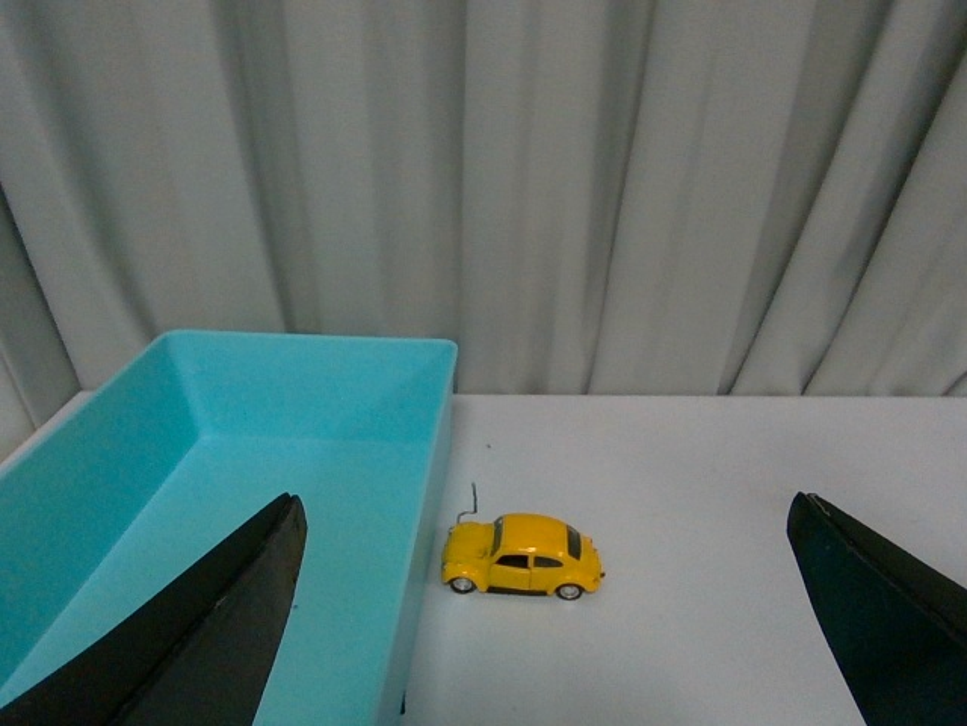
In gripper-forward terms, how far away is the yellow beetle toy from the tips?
About 0.192 meters.
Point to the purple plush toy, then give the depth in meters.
No purple plush toy visible.
